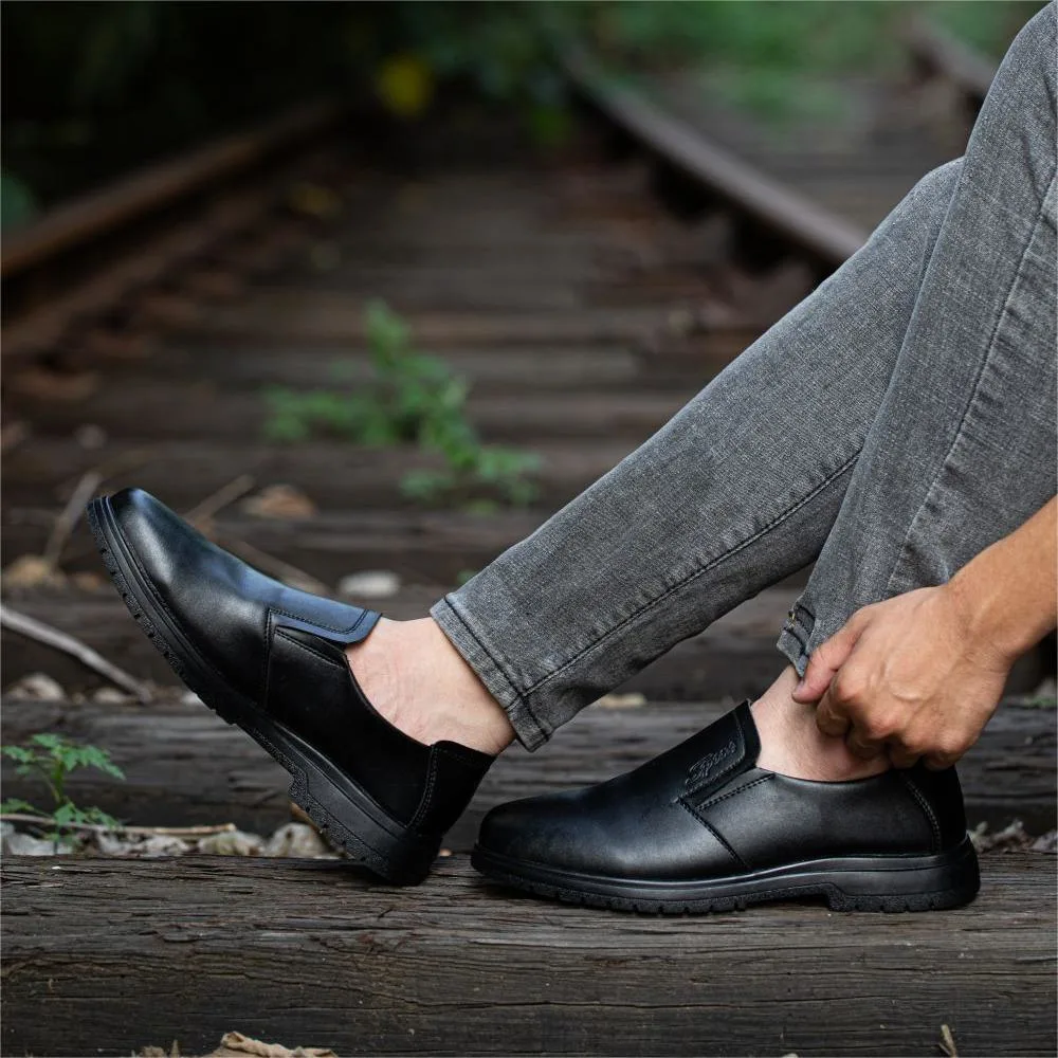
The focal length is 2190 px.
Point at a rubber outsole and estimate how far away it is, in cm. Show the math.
Location: (759, 886)
Endpoints: (488, 877), (979, 881)
Apparent size = sqrt((979 - 488)^2 + (881 - 877)^2) = 491 px
Actual size: about 29.1 cm
Depth = focal length * actual size / apparent size = 2190 * 29.1 / 491 = 129.8 cm
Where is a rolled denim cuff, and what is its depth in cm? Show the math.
Location: (488, 669)
Endpoints: (439, 599), (541, 745)
Apparent size = sqrt((541 - 439)^2 + (745 - 599)^2) = 178 px
Actual size: about 10.9 cm
Depth = focal length * actual size / apparent size = 2190 * 10.9 / 178 = 134.1 cm
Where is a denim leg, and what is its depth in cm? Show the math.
Location: (701, 494)
Endpoints: (498, 697), (960, 160)
Apparent size = sqrt((960 - 498)^2 + (697 - 160)^2) = 708 px
Actual size: about 43.2 cm
Depth = focal length * actual size / apparent size = 2190 * 43.2 / 708 = 133.6 cm
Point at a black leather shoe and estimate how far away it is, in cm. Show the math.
Location: (739, 837)
Endpoints: (480, 833), (971, 845)
Apparent size = sqrt((971 - 480)^2 + (845 - 833)^2) = 491 px
Actual size: about 29.1 cm
Depth = focal length * actual size / apparent size = 2190 * 29.1 / 491 = 129.8 cm
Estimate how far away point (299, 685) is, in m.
1.327
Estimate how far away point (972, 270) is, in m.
1.241
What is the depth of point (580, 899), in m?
1.308
